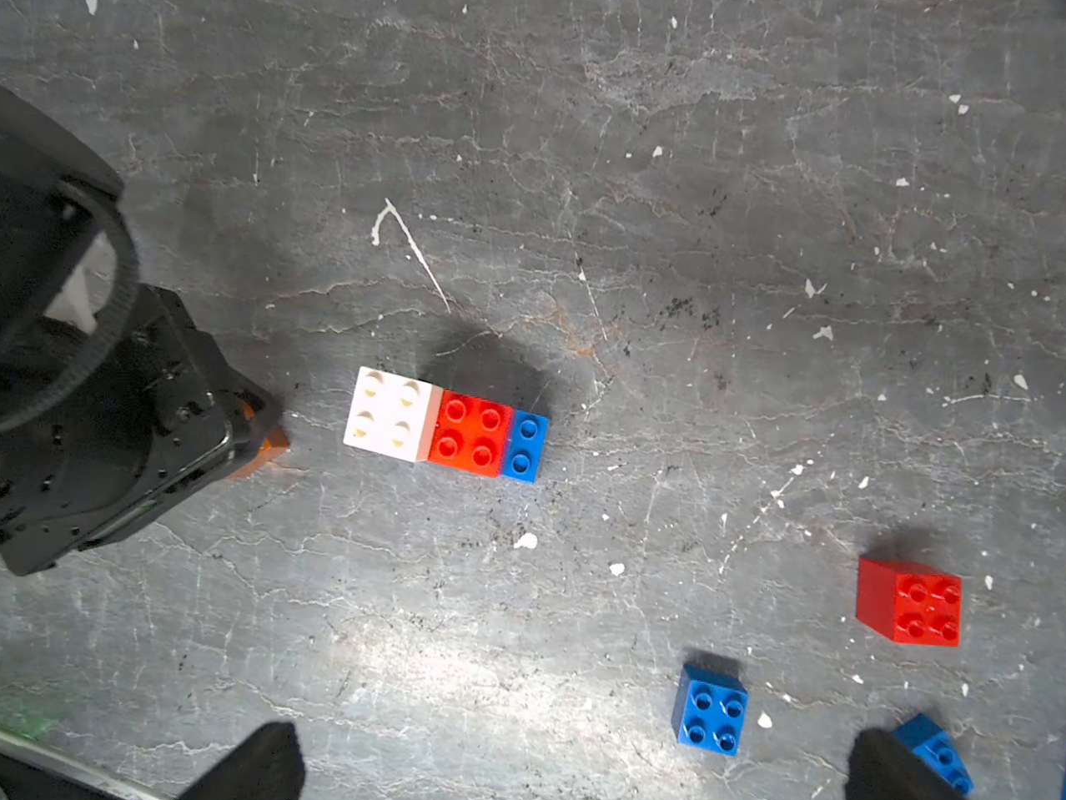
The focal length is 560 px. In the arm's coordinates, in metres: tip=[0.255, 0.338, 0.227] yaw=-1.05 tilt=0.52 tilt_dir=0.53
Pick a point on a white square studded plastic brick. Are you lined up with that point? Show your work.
White square studded plastic brick: pixel (396, 405)
Spot straight below the gripper: (587, 554)
Error right in the image ≈ -0.081 m
Error up in the image ≈ 0.068 m
Image right, in the arm's axes = (cos(yaw), sin(yaw)) = (cos(-1.05), sin(-1.05)) = (0.498, -0.867)
Image up, in the arm's axes = (-sin(yaw), cos(yaw)) = (0.867, 0.498)
Move = error right * image right + error up * image up = -0.081 * (0.498, -0.867) + 0.068 * (0.867, 0.498) = (0.019, 0.104) m
New position = tip + move = (0.255, 0.338) + (0.019, 0.104) = (0.274, 0.442) m
Distance to move = sqrt(0.019^2 + 0.104^2) = 0.106 m
Lined up (within 0.02 m)? 0.106 >= 0.02, so no
